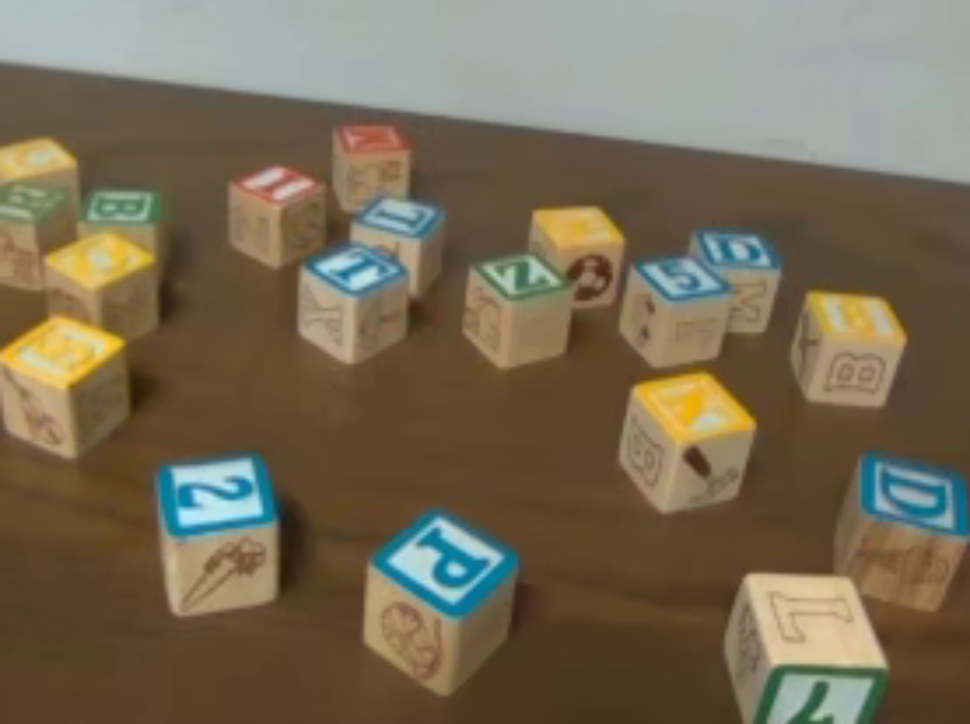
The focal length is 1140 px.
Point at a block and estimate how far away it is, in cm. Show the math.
Pixel: (446, 571)
Endpoints: (396, 662), (481, 534)
Apparent size = √((481 - 396)² + (662 - 534)²) = 154 px
True size ≈ 4.1 cm
Depth = focal length × true size / apparent size = 1140 × 4.1 / 154 = 30.4 cm
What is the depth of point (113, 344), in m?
0.366
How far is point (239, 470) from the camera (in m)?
0.319
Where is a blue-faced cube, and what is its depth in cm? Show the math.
Pixel: (905, 515)
Endpoints: (885, 601), (920, 461)
Apparent size = √((920 - 885)² + (601 - 461)²) = 144 px
True size ≈ 4.3 cm
Depth = focal length × true size / apparent size = 1140 × 4.3 / 144 = 34.0 cm
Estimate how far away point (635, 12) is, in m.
0.583
